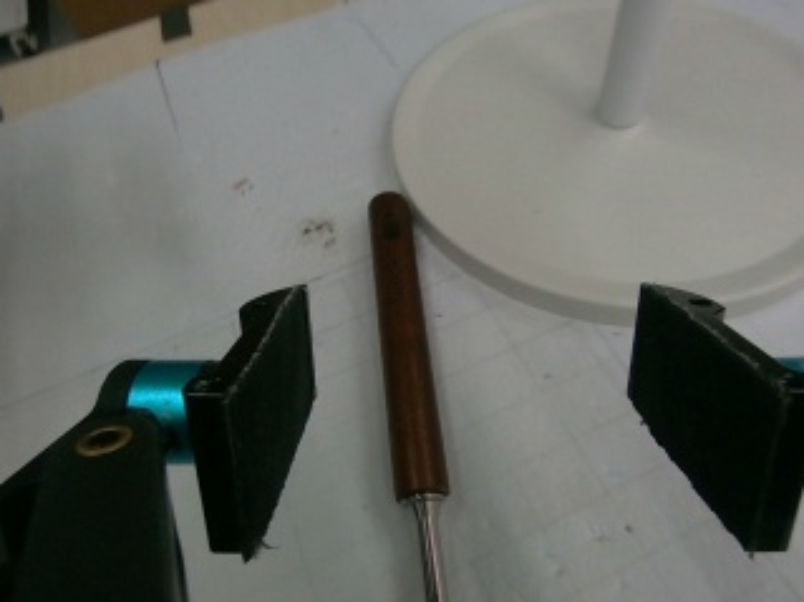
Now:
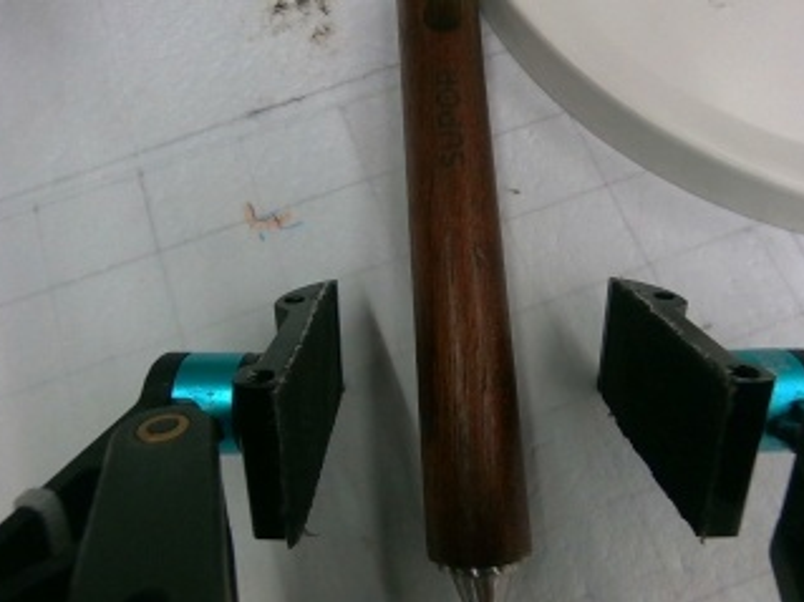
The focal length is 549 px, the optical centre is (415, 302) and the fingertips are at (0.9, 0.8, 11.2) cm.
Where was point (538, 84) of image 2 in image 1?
[449, 259]
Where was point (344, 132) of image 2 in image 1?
[344, 293]
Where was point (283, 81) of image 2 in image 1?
[310, 269]
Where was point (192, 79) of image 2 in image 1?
[260, 272]
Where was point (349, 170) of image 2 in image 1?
[347, 312]
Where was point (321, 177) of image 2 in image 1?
[333, 317]
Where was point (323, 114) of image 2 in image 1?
[332, 284]
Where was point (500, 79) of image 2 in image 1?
[428, 258]
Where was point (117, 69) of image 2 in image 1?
[219, 271]
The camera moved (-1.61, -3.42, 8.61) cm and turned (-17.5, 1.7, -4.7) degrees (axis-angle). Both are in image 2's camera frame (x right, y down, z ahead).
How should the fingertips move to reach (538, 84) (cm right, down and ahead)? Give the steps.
In image 1: (449, 259)
Lens distortion: small
Corrected for the turn = (449, 259) rotated by (17.5, -1.7, 4.7) degrees = (445, 83)
Shift in x = 445 - 538 = -93 px
Pixels from centre = 445 - 415 = 30 px
Depth = (focal length × move right - pixels from centre × move ahead) / shift = (549 × (-1.61) - 30 × 8.61) / (-93) = (-883.89 - 258.3) / (-93) = -1142.19 / (-93) = 12.3 cm
Right of the camera = (x - centre x) × depth / focal length = (538 - 415) × 12.3 / 549 = 2.8 cm
Down from the camera = (y - centre y) × depth / focal length = (84 - 302) × 12.3 / 549 = -4.9 cm
Offset = (right, down, depth) - fingertips = (2.8, -4.9, 12.3) - (0.9, 0.8, 11.2) = (1.9, -5.7, 1.1) cm
If I closed now, would that point be between the fingertips? no
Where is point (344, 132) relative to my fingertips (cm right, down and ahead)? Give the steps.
In image 1: (344, 293)
Lens distortion: small
Corrected for the turn = (344, 293) rotated by (17.5, -1.7, 4.7) degrees = (331, 112)
Shift in y = 112 - 132 = -20 px
Pixels from centre = 112 - 302 = -190 px
Depth = (focal length × move down - pixels from centre × move ahead) / shift = (549 × (-3.42) - (-190) × 8.61) / (-20) = (-1877.58 - (-1635.9)) / (-20) = -241.68 / (-20) = 12.1 cm
Right of the camera = (x - centre x) × depth / focal length = (344 - 415) × 12.1 / 549 = -1.6 cm
Down from the camera = (y - centre y) × depth / focal length = (132 - 302) × 12.1 / 549 = -3.7 cm
Offset = (right, down, depth) - fingertips = (-1.6, -3.7, 12.1) - (0.9, 0.8, 11.2) = (-2.5, -4.5, 0.9) cm
If I closed now, would that point be between the fingertips? no
